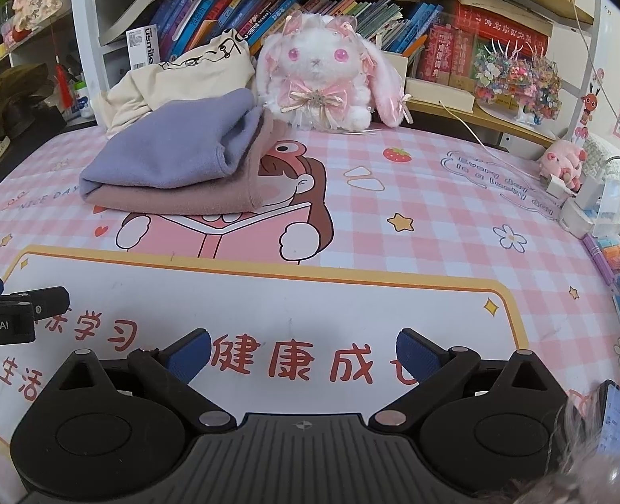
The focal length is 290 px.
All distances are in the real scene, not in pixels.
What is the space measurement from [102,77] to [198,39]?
0.216 metres

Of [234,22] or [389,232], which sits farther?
[234,22]

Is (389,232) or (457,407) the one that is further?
(389,232)

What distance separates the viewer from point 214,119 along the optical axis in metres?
0.293

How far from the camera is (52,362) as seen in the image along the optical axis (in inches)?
5.93

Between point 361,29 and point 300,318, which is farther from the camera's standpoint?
point 361,29

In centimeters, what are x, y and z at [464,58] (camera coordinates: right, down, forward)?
(27.3, -34.1, 39.3)

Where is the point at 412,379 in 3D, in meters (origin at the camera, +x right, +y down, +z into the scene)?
(0.064, 0.079, 0.167)

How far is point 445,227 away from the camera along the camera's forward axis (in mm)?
270

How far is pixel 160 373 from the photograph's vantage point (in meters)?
0.071

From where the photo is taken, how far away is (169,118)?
30.5 cm

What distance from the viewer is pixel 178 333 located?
18.3cm

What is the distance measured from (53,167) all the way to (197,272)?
1.401ft

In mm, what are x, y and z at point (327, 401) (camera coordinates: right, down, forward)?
(11, 86, 158)

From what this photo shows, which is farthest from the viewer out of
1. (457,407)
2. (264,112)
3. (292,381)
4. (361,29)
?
(361,29)

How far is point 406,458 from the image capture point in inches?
1.71

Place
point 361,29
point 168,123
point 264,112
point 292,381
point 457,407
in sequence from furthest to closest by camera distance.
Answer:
point 361,29, point 264,112, point 168,123, point 292,381, point 457,407

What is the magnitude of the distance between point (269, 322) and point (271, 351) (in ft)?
0.072

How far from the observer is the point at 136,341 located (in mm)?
174

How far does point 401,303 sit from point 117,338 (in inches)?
8.13

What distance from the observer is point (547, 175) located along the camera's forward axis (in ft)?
1.150

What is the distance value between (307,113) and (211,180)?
0.205 meters

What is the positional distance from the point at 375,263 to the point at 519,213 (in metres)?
0.219
